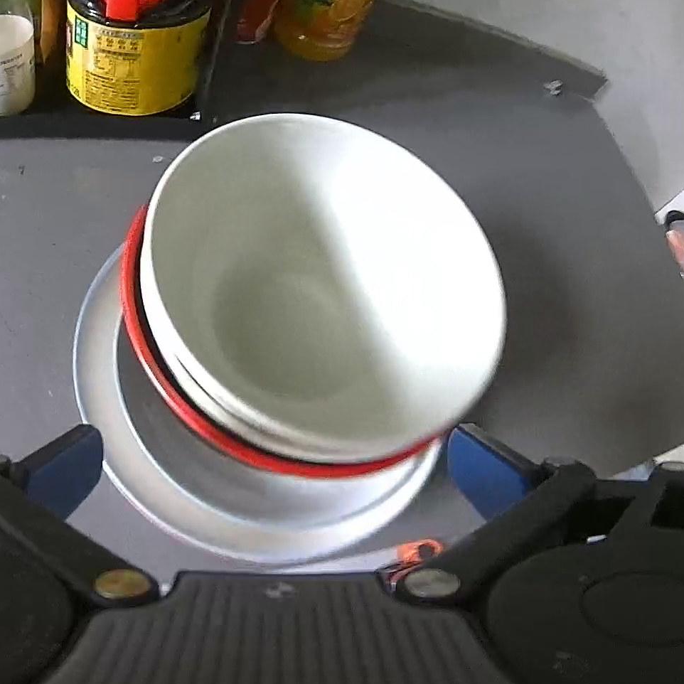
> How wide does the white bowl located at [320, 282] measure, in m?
0.153 m
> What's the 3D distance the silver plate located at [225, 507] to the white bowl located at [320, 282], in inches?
5.0 in
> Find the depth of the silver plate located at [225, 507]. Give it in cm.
23.8 cm
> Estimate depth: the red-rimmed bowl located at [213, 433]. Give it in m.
0.191 m
